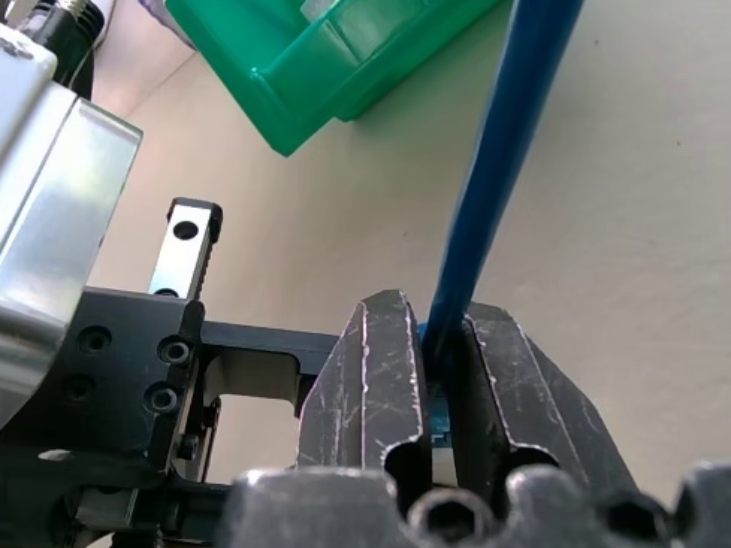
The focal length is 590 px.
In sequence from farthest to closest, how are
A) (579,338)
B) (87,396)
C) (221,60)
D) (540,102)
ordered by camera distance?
(221,60) > (579,338) > (87,396) > (540,102)

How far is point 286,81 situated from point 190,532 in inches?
5.64

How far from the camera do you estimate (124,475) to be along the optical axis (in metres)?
0.100

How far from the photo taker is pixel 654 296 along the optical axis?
0.121 metres

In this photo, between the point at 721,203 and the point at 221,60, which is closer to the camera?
the point at 721,203

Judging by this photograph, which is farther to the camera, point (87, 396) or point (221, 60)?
point (221, 60)

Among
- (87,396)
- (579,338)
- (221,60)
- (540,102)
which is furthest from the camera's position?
(221,60)

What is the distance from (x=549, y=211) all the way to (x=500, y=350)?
0.080m

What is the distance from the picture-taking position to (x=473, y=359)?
3.00 inches

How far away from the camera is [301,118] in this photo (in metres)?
0.205

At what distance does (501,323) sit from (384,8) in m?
0.130

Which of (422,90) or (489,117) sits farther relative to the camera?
(422,90)

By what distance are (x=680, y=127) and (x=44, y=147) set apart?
0.409 feet

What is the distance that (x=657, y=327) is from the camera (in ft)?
0.389

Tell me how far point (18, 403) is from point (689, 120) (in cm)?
13.8

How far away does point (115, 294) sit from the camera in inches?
4.47

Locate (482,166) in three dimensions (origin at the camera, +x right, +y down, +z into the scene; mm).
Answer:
(13, -12, 65)

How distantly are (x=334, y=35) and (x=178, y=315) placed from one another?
11.4cm

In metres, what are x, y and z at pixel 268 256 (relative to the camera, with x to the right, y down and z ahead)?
(-0.038, -0.007, 0.236)

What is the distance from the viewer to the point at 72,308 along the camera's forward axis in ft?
0.254

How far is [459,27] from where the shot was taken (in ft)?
0.623

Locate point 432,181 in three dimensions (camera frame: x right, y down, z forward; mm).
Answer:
(21, -29, 184)

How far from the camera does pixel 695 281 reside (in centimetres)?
11.6
